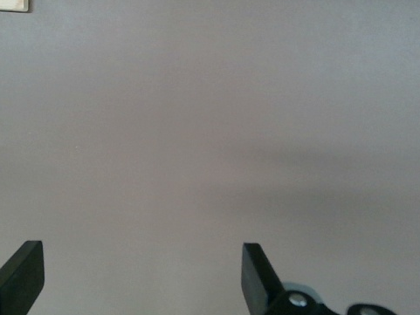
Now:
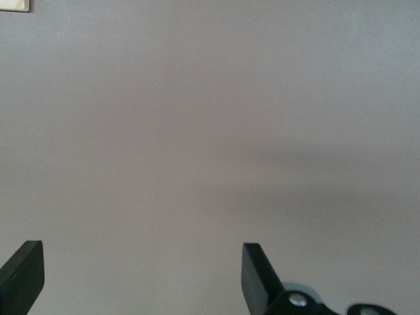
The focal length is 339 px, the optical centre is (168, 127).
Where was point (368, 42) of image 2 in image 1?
[367, 41]
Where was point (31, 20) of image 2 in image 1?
[31, 20]
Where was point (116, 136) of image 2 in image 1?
[116, 136]
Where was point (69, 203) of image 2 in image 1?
[69, 203]
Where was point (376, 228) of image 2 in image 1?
[376, 227]
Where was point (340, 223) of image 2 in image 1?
[341, 223]
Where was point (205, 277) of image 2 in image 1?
[205, 277]
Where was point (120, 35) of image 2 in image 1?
[120, 35]
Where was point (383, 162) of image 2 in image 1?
[383, 162]
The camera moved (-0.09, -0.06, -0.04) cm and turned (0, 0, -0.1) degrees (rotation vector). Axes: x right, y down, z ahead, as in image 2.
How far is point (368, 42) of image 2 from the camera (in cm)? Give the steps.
In image 1: (367, 41)
Lens distortion: small
Without the rotation = (367, 41) rotated by (0, 0, 0.1) degrees = (367, 41)
Shift in x = 367 - 368 = -1 px, too small to triangulate
Depth ~ 53.7 cm
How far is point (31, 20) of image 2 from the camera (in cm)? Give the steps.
In image 1: (31, 20)
Lens distortion: small
Without the rotation = (31, 20) rotated by (0, 0, 0.1) degrees = (31, 20)
Shift in x = 31 - 31 = 0 px, too small to triangulate
Depth ~ 55.1 cm
